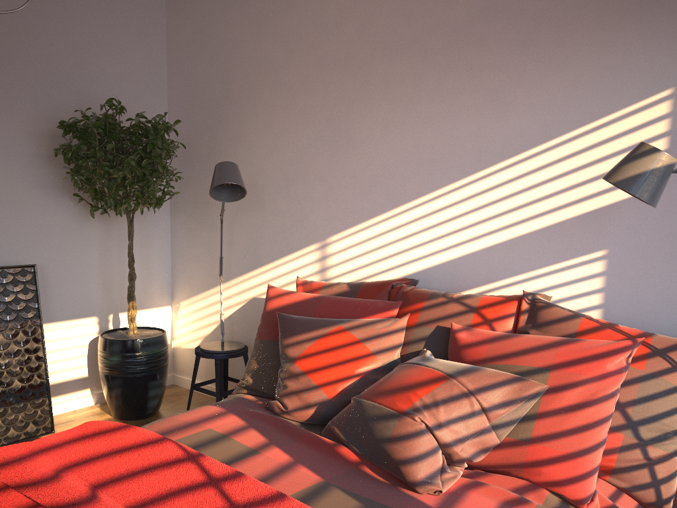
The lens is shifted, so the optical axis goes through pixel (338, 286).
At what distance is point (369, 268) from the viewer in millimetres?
3279

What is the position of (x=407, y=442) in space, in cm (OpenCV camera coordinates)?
(22, 50, 187)

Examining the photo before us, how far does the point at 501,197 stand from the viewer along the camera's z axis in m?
2.76

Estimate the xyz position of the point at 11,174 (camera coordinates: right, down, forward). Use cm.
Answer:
(-195, -66, 349)

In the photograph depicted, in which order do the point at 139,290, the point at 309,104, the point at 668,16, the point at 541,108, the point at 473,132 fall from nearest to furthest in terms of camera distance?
the point at 668,16, the point at 541,108, the point at 473,132, the point at 309,104, the point at 139,290

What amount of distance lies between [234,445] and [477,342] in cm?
102

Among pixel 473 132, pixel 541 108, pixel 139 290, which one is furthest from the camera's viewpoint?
pixel 139 290

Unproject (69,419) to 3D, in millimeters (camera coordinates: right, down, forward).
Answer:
(-1732, 857, 3763)

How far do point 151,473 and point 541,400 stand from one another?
1.28 meters

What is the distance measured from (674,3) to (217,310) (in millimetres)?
3132

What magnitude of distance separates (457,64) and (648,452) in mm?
1903

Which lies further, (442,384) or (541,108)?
(541,108)

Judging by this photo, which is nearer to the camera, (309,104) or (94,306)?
(309,104)

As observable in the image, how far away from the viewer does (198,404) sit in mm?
4090

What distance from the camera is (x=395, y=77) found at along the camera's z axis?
3059mm

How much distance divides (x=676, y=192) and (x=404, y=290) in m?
1.21

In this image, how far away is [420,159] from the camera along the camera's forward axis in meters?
3.01

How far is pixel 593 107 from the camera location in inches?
97.2

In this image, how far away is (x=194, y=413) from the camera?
239cm

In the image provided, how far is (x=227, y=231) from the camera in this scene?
399 cm

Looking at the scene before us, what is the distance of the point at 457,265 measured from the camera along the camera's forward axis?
2.94m

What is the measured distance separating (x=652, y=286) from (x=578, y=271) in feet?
0.98

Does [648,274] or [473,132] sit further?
[473,132]
